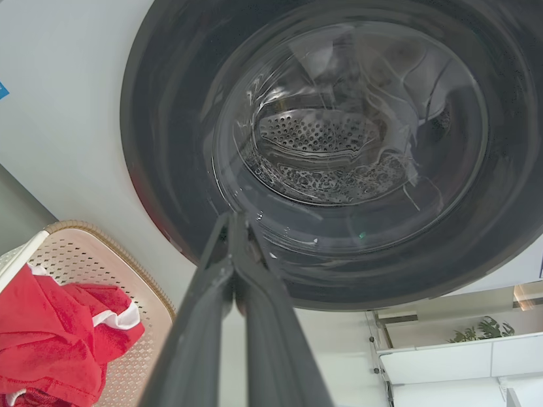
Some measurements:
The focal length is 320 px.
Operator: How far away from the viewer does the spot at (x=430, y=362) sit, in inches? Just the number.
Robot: 119.5
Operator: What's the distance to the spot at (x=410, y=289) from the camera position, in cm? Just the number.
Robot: 48.0
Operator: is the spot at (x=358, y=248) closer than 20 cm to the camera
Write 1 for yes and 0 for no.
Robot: 0
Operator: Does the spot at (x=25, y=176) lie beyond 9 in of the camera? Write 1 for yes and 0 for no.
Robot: 1
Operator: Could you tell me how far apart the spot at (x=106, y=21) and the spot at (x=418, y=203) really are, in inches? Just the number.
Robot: 16.7
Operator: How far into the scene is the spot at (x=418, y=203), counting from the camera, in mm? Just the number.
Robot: 437
